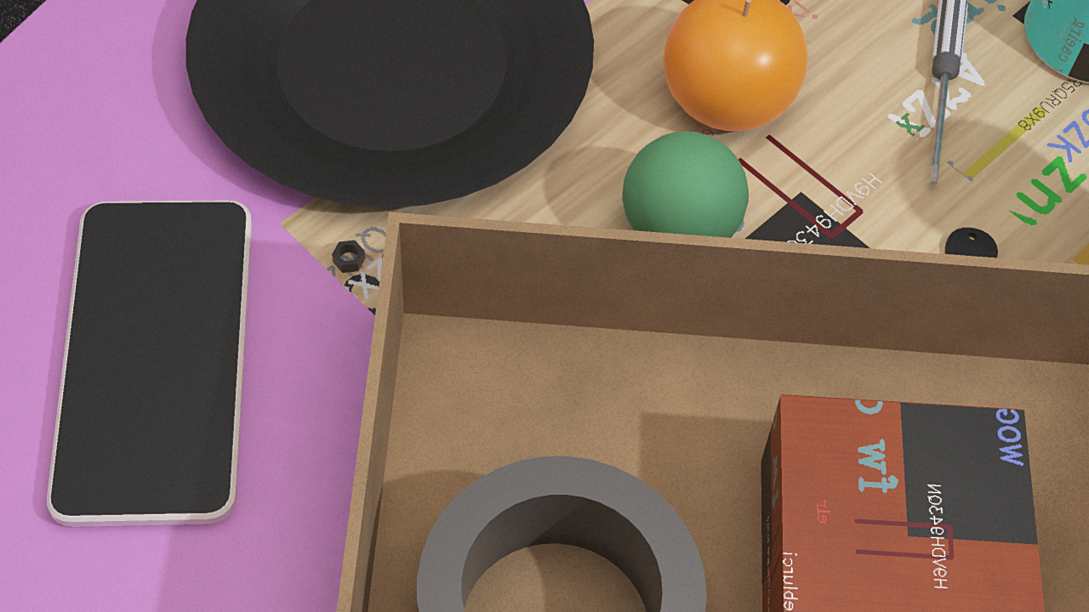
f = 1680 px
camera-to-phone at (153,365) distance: 72.2 centimetres
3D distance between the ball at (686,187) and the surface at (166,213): 23.6 centimetres
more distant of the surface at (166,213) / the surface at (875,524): the surface at (166,213)
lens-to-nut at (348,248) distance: 76.3 centimetres
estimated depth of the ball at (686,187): 72.8 centimetres
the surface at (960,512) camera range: 64.2 centimetres
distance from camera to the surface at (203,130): 79.8 centimetres
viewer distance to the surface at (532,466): 65.8 centimetres
